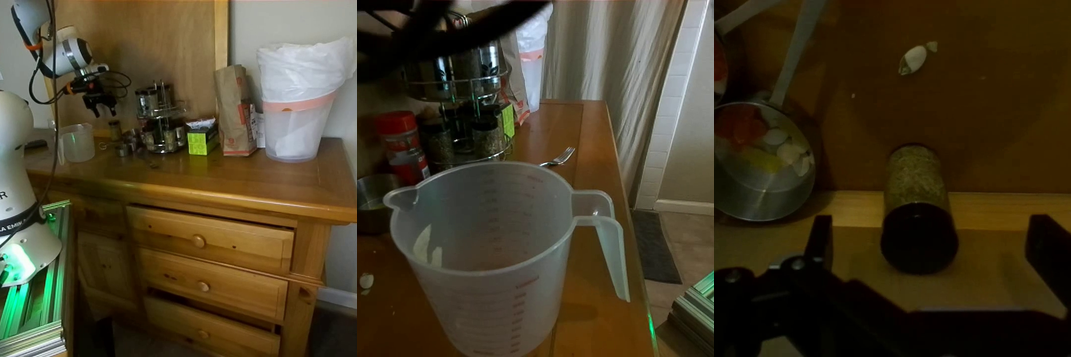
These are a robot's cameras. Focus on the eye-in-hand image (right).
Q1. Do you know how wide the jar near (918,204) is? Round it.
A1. Just about 0.04 metres.

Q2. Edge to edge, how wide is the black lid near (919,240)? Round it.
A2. 0.05 metres

